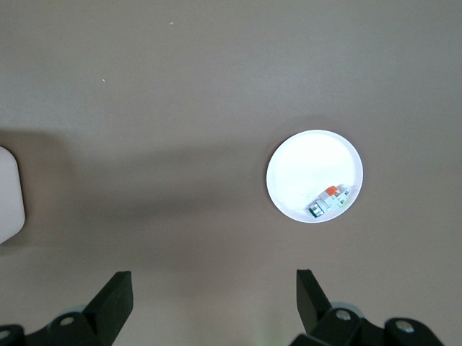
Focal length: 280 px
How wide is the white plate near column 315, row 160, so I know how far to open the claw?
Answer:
I'd put it at 0.185 meters.
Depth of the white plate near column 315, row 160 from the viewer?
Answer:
0.540 meters.
